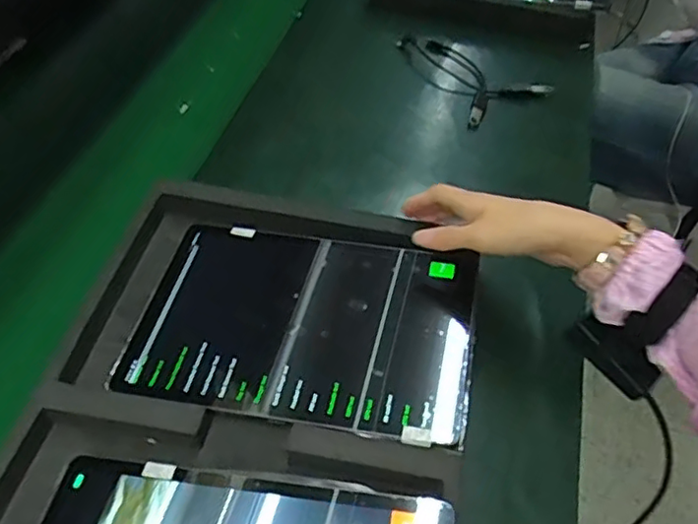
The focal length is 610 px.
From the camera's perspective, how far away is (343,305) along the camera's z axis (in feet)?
1.599

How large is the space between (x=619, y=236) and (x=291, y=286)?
0.254 meters

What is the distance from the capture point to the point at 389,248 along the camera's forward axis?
1.701 ft

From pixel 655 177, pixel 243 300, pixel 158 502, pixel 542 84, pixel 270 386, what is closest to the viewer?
pixel 158 502

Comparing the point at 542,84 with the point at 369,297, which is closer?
the point at 369,297

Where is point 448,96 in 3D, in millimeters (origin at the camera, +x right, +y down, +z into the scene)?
(117, -195, 716)

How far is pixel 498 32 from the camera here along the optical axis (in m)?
0.767

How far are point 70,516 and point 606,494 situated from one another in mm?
1016

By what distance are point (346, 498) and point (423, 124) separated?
0.424m

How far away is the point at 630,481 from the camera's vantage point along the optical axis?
3.695 ft

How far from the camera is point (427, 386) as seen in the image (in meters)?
0.442

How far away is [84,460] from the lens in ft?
1.382

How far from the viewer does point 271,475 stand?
406 mm

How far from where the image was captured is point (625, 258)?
408mm

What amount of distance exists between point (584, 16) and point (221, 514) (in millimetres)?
735

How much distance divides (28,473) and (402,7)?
654mm

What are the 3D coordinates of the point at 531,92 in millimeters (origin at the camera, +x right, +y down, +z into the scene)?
(220, -205, 726)

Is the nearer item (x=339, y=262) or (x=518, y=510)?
(x=518, y=510)

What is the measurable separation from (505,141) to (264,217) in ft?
1.017

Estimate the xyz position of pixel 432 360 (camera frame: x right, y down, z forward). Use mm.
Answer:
(63, 73, 455)

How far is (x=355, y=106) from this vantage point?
2.295ft

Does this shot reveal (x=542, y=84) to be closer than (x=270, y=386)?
No

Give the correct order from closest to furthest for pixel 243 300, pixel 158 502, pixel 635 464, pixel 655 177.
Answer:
1. pixel 158 502
2. pixel 243 300
3. pixel 655 177
4. pixel 635 464
